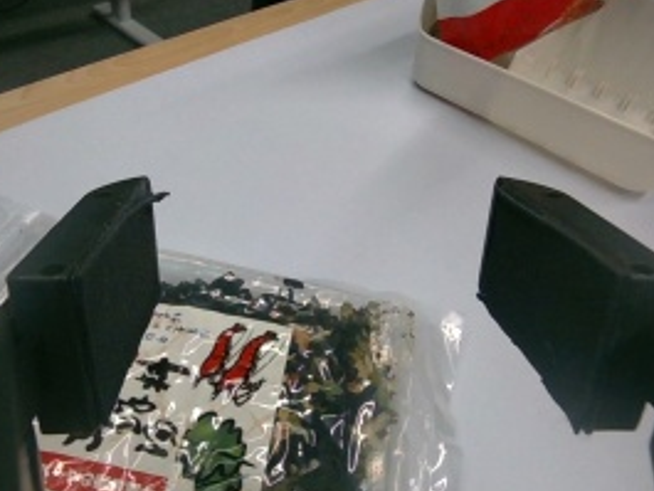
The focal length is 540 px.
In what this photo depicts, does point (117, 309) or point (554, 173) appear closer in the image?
point (117, 309)

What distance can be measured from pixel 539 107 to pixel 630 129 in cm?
6.3

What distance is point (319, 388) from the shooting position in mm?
236

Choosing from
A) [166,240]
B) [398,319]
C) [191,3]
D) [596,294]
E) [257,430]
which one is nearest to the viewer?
[596,294]

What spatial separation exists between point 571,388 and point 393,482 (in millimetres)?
160

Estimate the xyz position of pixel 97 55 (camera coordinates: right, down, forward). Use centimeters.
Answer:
(-73.6, -60.9, 165.4)

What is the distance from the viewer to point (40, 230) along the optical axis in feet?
0.951

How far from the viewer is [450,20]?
432mm

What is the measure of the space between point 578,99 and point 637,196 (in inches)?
5.01

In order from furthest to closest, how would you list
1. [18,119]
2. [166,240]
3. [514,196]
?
[18,119], [166,240], [514,196]

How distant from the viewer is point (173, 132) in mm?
382

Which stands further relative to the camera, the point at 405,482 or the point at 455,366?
the point at 455,366

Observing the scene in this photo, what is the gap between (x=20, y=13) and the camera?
1.762m

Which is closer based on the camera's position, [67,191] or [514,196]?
[514,196]

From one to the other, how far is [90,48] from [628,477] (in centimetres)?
184.5

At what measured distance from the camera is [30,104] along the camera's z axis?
15.85 inches

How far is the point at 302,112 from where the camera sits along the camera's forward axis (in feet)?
1.395

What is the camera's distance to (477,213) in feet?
1.226

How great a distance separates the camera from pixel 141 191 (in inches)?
3.83

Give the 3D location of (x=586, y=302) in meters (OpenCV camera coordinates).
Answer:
(0.039, 0.008, 0.083)

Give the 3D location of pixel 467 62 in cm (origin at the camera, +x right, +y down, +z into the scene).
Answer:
(10.9, -14.4, 42.7)

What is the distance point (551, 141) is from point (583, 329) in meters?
0.375

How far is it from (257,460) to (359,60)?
1.297ft
